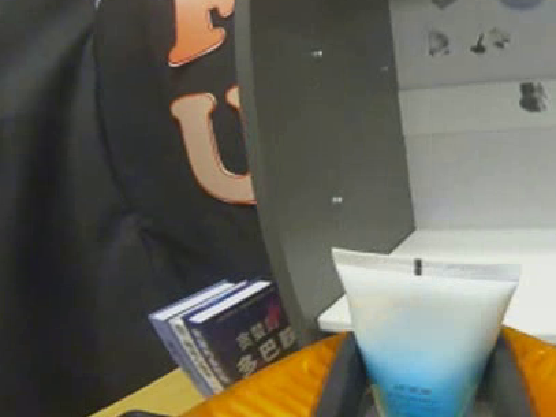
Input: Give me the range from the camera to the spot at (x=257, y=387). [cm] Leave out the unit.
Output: 12.2
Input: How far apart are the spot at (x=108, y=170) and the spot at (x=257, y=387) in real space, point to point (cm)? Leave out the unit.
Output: 124.2
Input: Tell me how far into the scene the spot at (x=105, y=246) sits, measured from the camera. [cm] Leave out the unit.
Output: 121.6
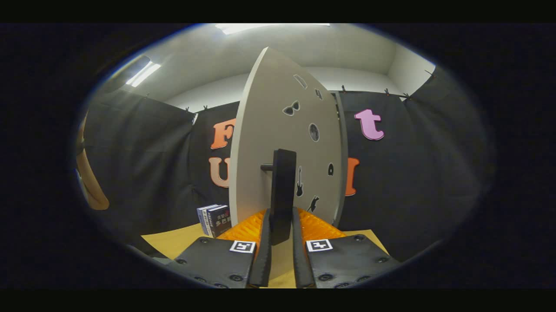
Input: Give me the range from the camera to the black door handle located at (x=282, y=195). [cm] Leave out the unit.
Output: 13.6
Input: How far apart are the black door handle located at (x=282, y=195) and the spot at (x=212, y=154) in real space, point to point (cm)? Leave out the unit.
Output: 122.7
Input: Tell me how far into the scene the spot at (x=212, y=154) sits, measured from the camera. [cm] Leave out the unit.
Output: 117.8
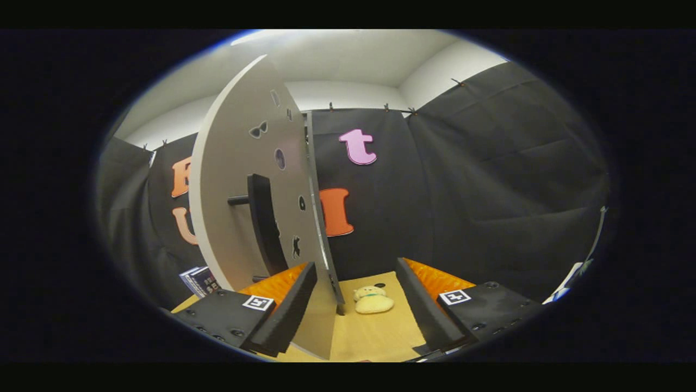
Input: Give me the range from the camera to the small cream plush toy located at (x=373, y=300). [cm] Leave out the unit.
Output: 66.1
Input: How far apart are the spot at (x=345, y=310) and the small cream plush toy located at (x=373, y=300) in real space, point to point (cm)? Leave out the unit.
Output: 14.3
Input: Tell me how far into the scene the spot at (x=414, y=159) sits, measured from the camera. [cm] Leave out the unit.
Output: 101.2
